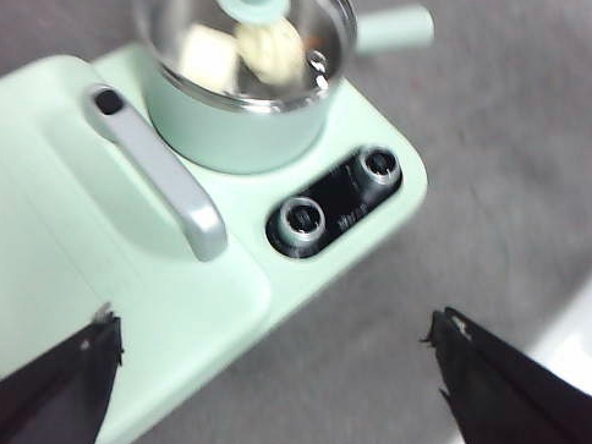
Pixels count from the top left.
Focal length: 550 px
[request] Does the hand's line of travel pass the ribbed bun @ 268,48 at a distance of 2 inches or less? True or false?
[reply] true
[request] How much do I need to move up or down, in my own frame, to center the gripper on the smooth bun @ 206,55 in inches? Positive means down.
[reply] -1.0
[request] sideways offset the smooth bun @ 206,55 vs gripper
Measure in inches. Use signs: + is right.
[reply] -2.1
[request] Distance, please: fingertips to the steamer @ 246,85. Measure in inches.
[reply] 12.2
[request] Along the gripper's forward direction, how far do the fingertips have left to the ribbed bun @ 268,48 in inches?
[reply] 12.0
